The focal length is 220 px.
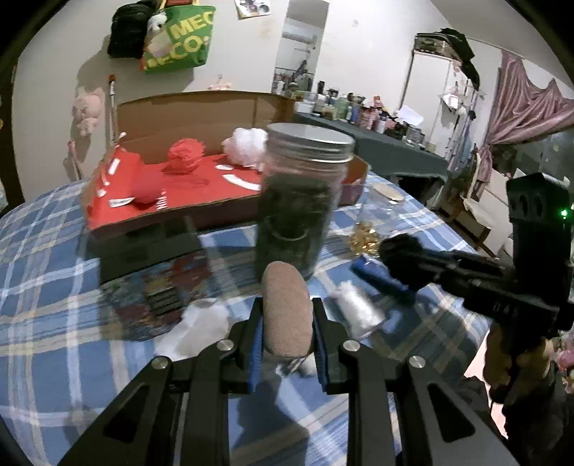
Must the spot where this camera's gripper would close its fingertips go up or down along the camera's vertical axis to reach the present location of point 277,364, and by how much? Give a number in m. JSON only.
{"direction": "down", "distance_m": 0.044}

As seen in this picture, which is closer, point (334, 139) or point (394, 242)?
point (334, 139)

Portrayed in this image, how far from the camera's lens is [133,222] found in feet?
0.54

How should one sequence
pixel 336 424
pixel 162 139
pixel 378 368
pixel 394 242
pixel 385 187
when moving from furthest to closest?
pixel 162 139, pixel 385 187, pixel 394 242, pixel 336 424, pixel 378 368

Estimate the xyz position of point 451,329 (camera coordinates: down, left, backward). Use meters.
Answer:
(0.085, -0.171, -0.172)

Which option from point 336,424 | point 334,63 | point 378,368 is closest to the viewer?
point 378,368

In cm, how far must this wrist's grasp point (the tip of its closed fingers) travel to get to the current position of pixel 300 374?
5.1

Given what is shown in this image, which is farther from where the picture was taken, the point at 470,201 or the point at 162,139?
the point at 470,201

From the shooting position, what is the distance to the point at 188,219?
0.14 m

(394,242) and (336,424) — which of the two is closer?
(336,424)

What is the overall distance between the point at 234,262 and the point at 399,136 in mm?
1592

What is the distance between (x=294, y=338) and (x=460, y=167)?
2580mm

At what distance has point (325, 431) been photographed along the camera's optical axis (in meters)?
0.10

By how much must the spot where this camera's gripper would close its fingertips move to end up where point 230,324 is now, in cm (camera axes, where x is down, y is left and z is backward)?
(1.8, 4.0, -1.4)

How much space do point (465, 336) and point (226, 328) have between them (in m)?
0.24

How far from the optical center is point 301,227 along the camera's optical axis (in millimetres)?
144

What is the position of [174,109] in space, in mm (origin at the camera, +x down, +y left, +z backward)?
(-259, 210, -307)

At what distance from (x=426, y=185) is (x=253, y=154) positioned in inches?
65.33

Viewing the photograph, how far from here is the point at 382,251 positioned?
0.523 feet

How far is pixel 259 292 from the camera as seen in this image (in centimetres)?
18.1

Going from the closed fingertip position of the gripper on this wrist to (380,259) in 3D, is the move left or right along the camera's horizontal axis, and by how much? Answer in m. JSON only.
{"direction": "right", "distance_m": 0.073}

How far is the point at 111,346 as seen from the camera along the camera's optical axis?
0.365 ft

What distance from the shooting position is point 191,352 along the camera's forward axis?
117mm

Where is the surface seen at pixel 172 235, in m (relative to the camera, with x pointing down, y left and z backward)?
(-0.008, 0.070, -0.121)

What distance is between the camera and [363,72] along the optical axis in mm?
1228

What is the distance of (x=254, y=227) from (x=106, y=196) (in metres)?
0.20

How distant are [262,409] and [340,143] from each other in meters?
0.17
